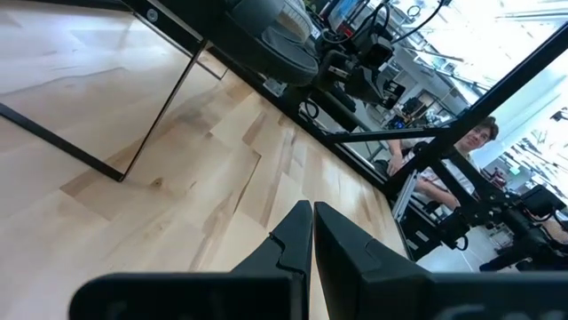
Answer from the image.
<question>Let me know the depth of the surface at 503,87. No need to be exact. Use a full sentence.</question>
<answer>From where the picture was taken, the surface at 503,87 is about 0.64 meters away.</answer>
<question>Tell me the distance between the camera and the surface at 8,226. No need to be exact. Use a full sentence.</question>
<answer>Measured from the camera, the surface at 8,226 is 0.16 meters away.</answer>
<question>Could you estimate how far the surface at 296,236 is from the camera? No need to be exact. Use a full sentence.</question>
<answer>Judging by eye, the surface at 296,236 is 0.07 meters from the camera.</answer>
